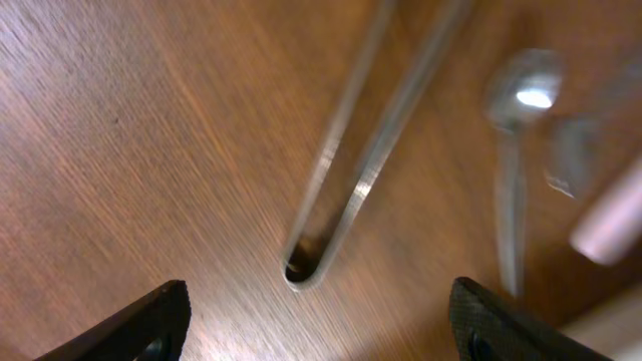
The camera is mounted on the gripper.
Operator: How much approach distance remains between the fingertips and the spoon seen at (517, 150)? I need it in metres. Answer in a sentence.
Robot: Projected onto the approach axis, the distance from the fingertips to the spoon seen at (517, 150) comes to 0.099 m.
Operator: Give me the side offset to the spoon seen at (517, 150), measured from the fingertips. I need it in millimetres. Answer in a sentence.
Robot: To line the gripper up with the spoon seen at (517, 150), it needs to move 109 mm to the right.
